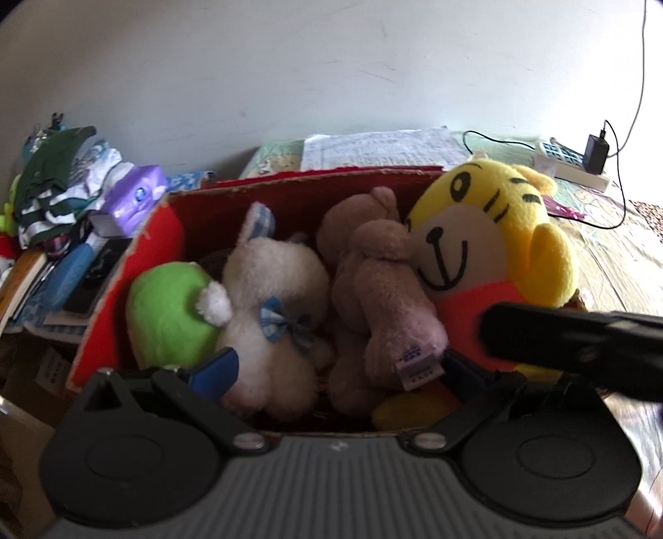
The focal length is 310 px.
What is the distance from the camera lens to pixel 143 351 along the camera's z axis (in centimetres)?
15.7

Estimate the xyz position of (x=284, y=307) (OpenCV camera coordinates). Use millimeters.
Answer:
(-34, 18, 184)

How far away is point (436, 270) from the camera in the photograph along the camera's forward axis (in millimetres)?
176

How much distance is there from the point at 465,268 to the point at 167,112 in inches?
28.13

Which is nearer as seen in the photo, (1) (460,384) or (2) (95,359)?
(1) (460,384)

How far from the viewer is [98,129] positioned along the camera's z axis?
1.819ft

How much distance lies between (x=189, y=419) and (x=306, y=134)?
2.104 ft

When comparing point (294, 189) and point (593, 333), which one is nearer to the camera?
point (593, 333)

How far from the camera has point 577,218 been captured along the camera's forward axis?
370 millimetres

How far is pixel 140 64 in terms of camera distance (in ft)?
1.49

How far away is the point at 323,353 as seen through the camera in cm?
19.8

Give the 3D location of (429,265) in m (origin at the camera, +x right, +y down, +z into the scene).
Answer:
(0.052, -0.007, 0.180)

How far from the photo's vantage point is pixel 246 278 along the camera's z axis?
18.1 cm

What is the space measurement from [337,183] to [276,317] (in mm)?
119

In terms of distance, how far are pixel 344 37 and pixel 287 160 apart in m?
0.27

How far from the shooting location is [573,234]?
1.155ft

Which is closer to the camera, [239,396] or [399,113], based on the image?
[239,396]
